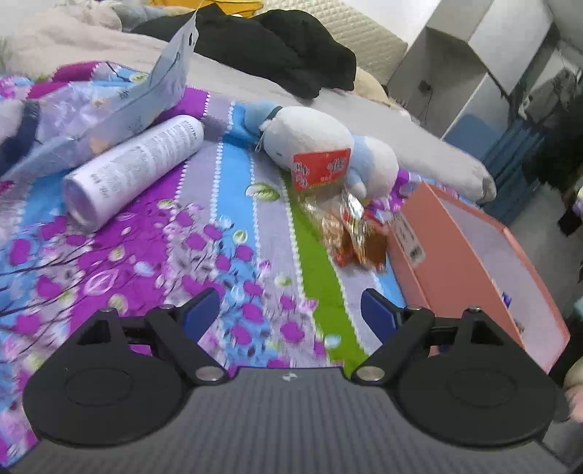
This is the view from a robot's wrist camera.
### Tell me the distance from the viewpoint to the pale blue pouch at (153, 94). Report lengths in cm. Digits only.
21.7

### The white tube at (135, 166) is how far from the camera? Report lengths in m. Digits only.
0.225

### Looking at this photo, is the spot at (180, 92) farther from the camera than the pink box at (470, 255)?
yes

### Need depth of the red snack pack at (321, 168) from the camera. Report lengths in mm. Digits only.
350

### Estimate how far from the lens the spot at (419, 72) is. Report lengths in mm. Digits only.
1767

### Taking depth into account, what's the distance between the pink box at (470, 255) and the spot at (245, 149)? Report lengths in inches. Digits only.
13.6

